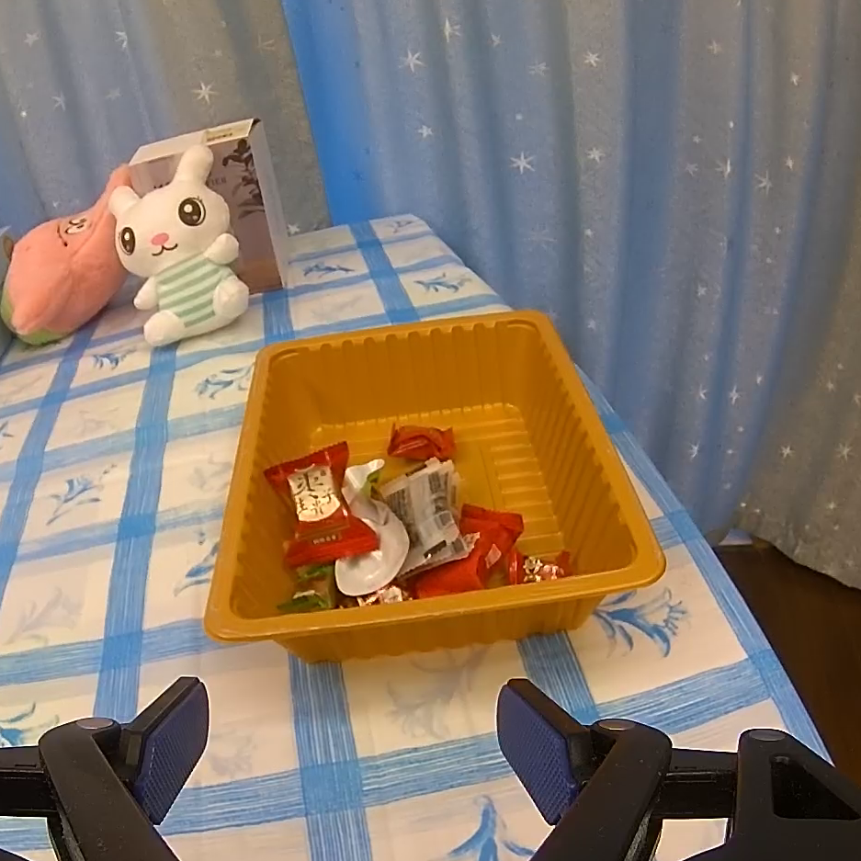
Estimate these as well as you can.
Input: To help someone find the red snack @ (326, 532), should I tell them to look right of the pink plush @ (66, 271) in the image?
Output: Yes.
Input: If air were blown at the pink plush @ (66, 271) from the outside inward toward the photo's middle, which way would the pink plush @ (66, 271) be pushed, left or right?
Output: Right.
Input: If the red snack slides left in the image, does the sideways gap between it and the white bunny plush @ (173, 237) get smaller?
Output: Yes.
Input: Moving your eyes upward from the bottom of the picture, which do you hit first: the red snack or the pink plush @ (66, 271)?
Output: The red snack.
